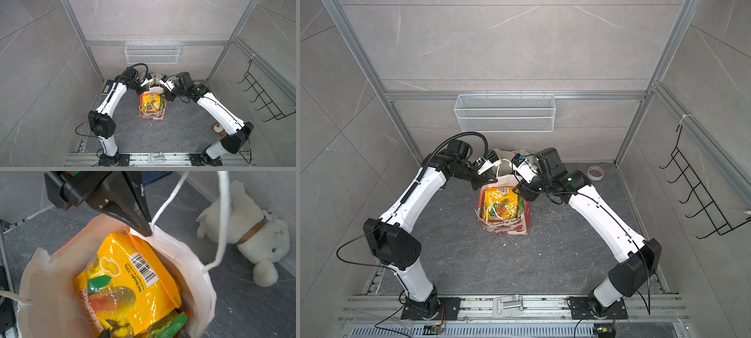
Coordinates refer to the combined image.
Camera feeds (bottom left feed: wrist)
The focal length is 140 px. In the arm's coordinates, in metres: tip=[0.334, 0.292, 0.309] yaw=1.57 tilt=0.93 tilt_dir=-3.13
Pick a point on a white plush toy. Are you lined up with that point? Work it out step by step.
White plush toy: pixel (256, 232)
Spot straight below the gripper: (144, 333)
Error right in the image: about 0.298 m
Error up in the image: about 0.217 m
Image right, in the arm's axes = (cos(yaw), sin(yaw)) = (cos(1.57), sin(1.57)) = (0.001, 1.000)
Image up, in the arm's axes = (-sin(yaw), cos(yaw)) = (-1.000, 0.001)
Move = error right * image right + error up * image up = 0.298 * (0.001, 1.000) + 0.217 * (-1.000, 0.001) = (-0.217, 0.298) m
New position = tip + move = (0.334, 0.292) + (-0.217, 0.298) = (0.117, 0.590) m
Distance to move = sqrt((-0.217)^2 + 0.298^2) = 0.369 m
Lined up (within 0.02 m)? 0.369 >= 0.02, so no
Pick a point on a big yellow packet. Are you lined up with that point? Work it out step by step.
Big yellow packet: pixel (137, 282)
Spot straight below the gripper: (144, 333)
Error right in the image: about -0.009 m
Error up in the image: about 0.057 m
Image right, in the arm's axes = (cos(yaw), sin(yaw)) = (cos(1.57), sin(1.57)) = (0.001, 1.000)
Image up, in the arm's axes = (-sin(yaw), cos(yaw)) = (-1.000, 0.001)
Move = error right * image right + error up * image up = -0.009 * (0.001, 1.000) + 0.057 * (-1.000, 0.001) = (-0.057, -0.009) m
New position = tip + move = (0.334, 0.292) + (-0.057, -0.009) = (0.277, 0.283) m
Distance to move = sqrt((-0.057)^2 + (-0.009)^2) = 0.058 m
Lined up (within 0.02 m)? 0.058 >= 0.02, so no
